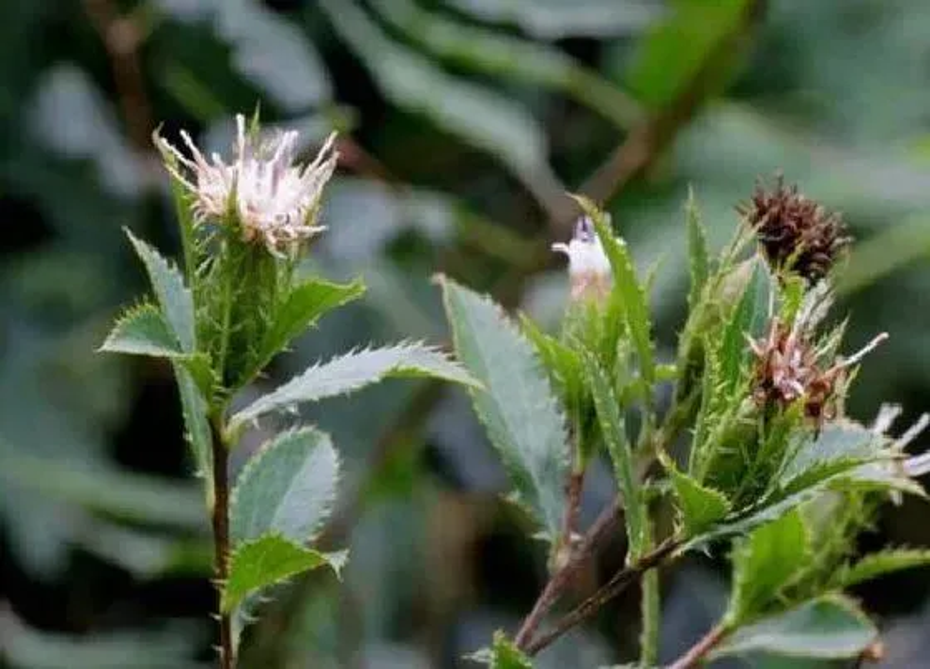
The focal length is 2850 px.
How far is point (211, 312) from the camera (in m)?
0.334
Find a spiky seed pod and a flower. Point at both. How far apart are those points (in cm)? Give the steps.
Spiky seed pod: at (796, 229), depth ≈ 34.9 cm
Flower: at (256, 186), depth ≈ 33.4 cm
Gap across the image ≈ 6.5 cm
Depth gap = 34.9 - 33.4 = 1.5 cm
Total distance = √(gap across the image² + depth gap²) = √(6.5² + 1.5²) = 6.7 cm
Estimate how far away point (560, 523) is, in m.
0.372
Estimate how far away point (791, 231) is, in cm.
34.9
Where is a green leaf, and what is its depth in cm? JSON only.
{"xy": [513, 400], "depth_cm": 38.4}
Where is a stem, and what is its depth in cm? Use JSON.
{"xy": [603, 595], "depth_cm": 33.7}
